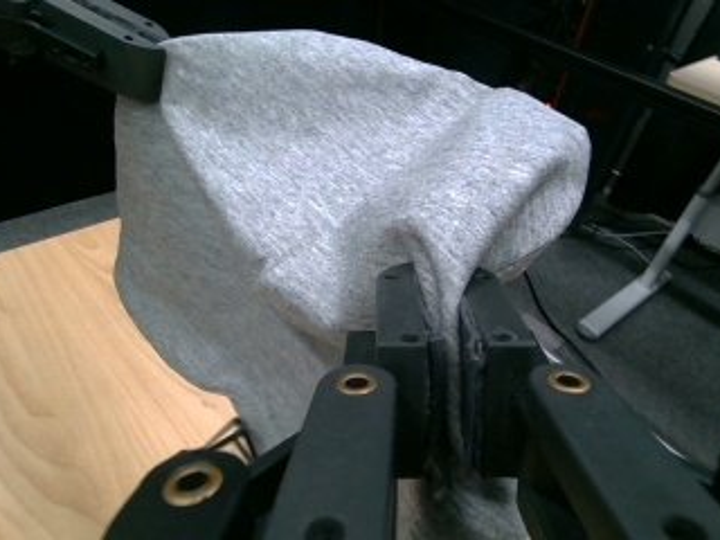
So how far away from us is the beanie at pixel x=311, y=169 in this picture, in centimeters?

Approximately 17.4cm.

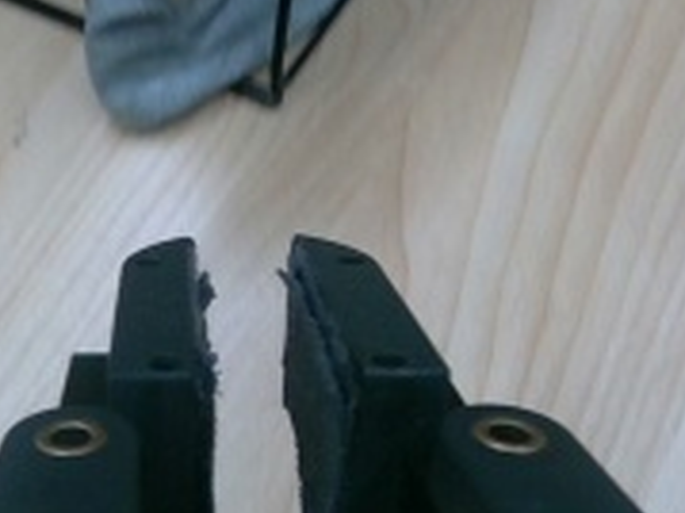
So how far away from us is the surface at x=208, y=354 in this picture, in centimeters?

Approximately 8.9cm.

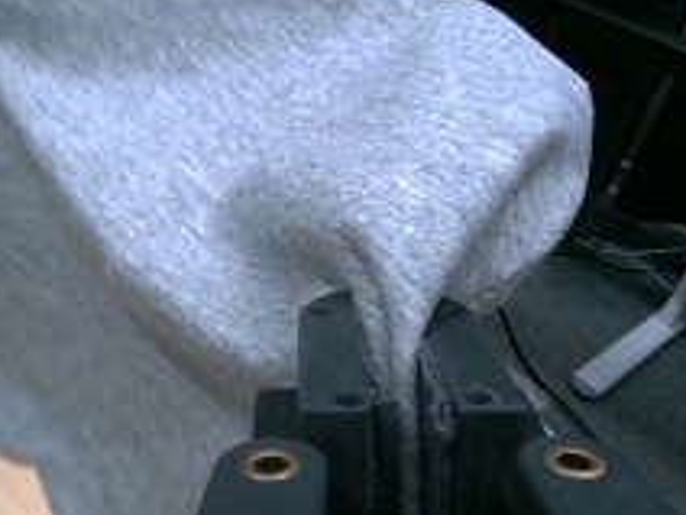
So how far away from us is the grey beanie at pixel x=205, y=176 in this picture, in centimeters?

Approximately 16.8cm.

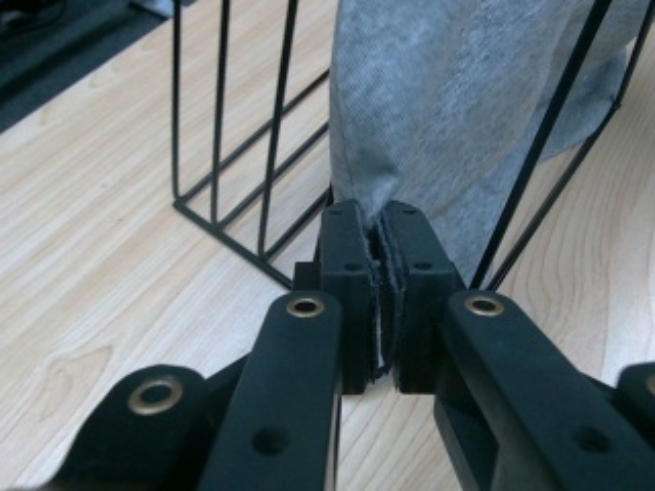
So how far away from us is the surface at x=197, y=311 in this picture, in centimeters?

Approximately 20.2cm.

